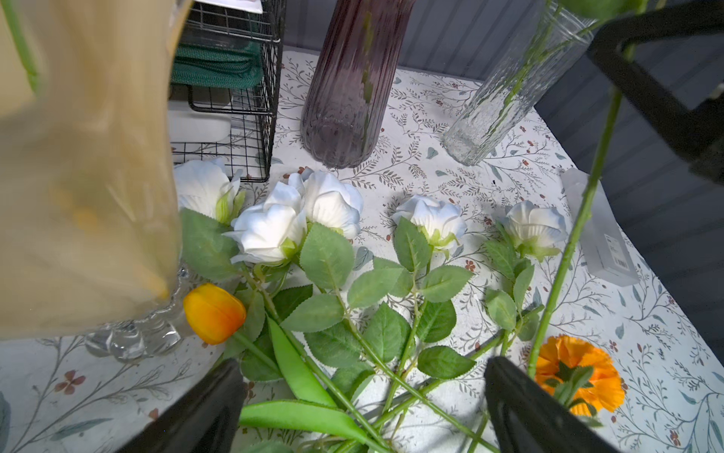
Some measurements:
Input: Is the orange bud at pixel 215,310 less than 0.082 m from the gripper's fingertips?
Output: No.
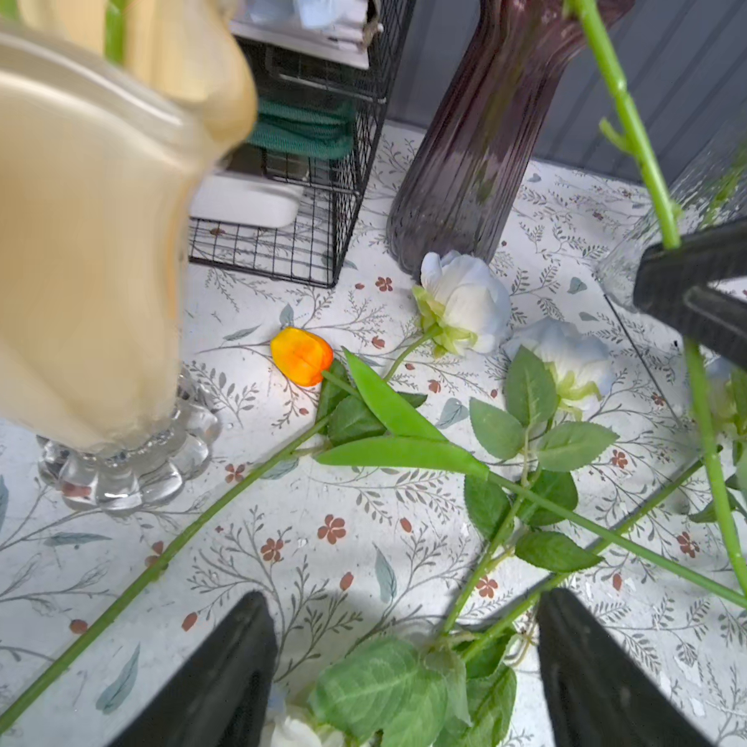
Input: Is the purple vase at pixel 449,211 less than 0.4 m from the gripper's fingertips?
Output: Yes.
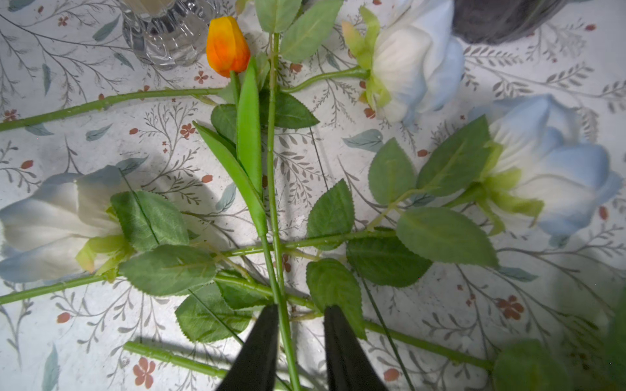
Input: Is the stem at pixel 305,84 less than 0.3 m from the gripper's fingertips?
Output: Yes.
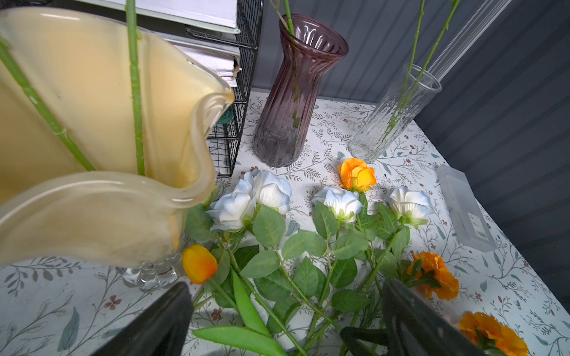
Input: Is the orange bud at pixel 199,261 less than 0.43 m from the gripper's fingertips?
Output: Yes.
